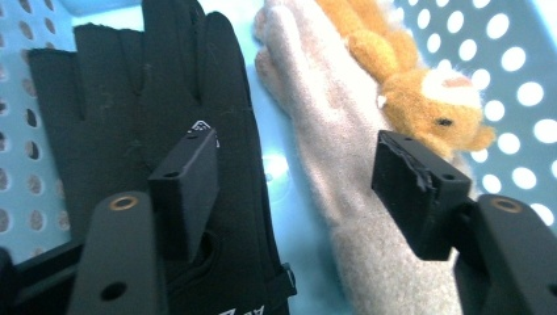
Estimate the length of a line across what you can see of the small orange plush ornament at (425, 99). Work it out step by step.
True size: about 9.6 cm
Endpoints: (329, 17), (483, 148)
Size in pixels = sqrt((483 - 329)^2 + (148 - 17)^2) = 202 px
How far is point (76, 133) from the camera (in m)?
0.127
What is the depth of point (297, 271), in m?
0.147
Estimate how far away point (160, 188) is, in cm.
7.1
